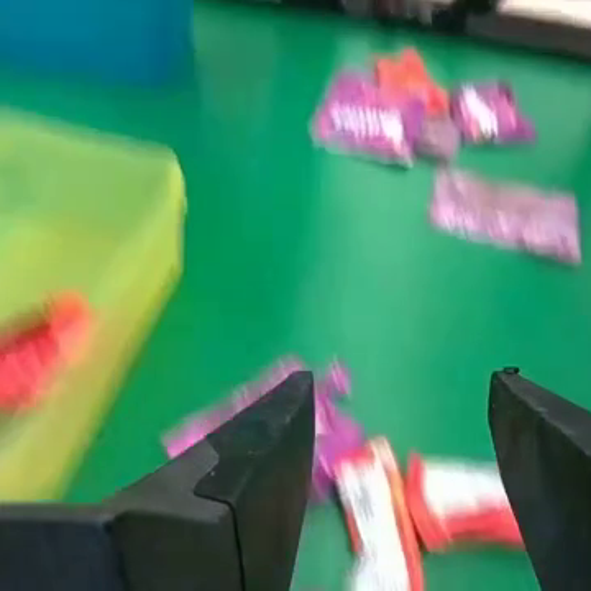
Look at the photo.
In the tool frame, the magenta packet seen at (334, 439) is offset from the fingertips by 2.1 centimetres left, 9.9 centimetres down and 12.8 centimetres forward.
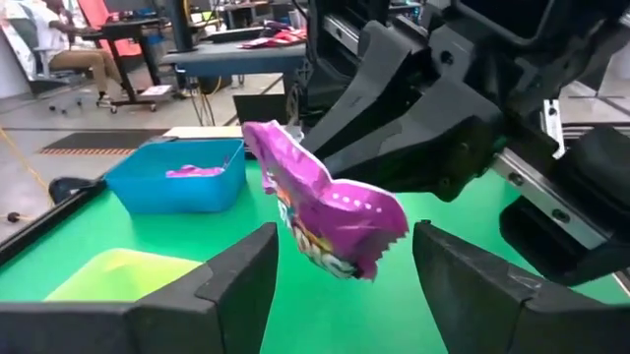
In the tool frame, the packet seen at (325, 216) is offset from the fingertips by 0.8 centimetres left, 1.4 centimetres up and 1.3 centimetres back.
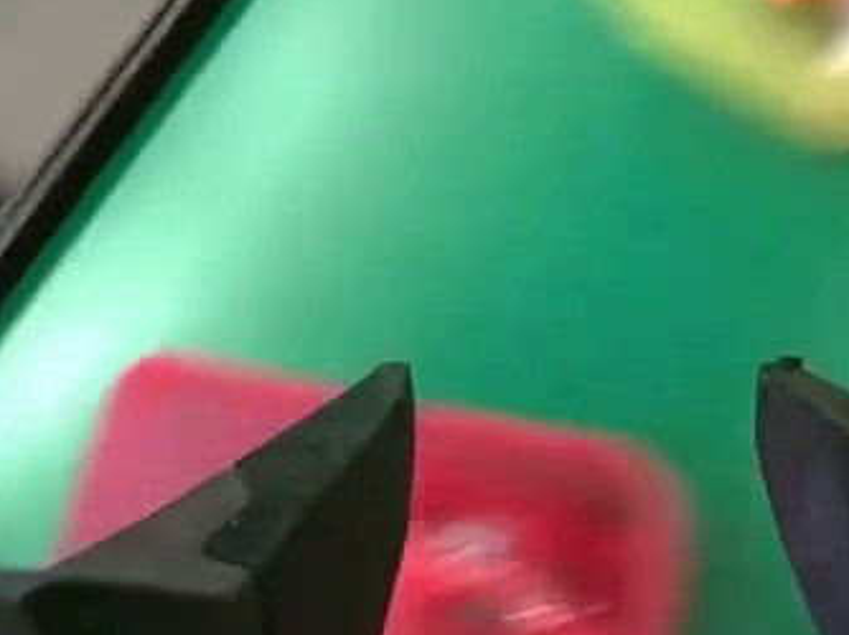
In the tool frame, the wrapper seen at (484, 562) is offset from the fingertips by 1.8 centimetres left, 10.6 centimetres down and 9.2 centimetres forward.
